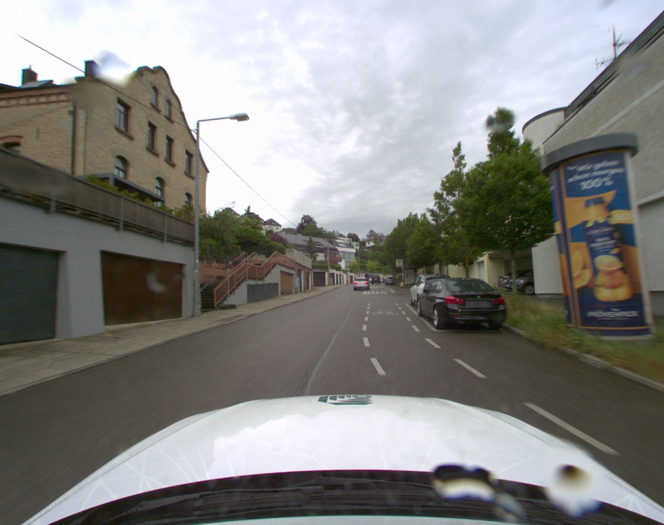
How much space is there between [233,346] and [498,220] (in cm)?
864

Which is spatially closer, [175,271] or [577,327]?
[577,327]

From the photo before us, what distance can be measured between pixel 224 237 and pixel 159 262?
10.8 m

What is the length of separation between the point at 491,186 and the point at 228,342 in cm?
877

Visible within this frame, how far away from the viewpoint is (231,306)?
54.3 ft

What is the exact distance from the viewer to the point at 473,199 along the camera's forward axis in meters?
11.1

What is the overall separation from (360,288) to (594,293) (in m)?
30.6

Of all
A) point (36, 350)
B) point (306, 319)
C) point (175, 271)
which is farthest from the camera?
point (175, 271)

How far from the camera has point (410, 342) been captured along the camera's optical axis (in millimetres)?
7201

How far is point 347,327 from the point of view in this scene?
368 inches

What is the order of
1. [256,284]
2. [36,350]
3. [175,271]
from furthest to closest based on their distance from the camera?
[256,284] → [175,271] → [36,350]

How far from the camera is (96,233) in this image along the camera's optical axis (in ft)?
32.1

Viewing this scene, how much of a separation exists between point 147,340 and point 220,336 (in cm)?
175

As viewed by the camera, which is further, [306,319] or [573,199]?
[306,319]

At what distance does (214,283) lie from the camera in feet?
63.7

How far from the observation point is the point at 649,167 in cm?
908

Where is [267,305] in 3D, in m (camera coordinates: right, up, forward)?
(-3.61, -2.42, 18.48)

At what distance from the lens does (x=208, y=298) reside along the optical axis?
17314mm

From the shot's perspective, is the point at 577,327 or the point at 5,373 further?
the point at 577,327

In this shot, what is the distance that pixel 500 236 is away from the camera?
10.5m

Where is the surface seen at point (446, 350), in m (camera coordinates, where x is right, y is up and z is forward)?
(2.30, -1.73, 6.40)

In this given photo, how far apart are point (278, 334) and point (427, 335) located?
3913mm

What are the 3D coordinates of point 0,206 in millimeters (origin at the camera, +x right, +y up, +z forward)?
(-7305, 1211, 7429)
